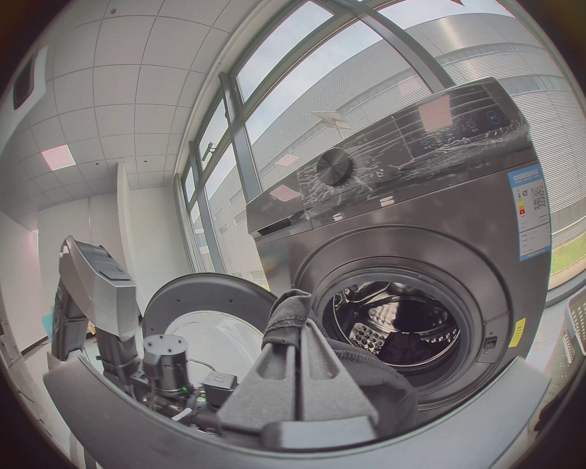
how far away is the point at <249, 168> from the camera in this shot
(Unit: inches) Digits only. 54.3
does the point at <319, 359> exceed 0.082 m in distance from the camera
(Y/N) N
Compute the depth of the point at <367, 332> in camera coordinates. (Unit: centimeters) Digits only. 49.6
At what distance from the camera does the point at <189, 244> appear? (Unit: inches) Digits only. 118.7
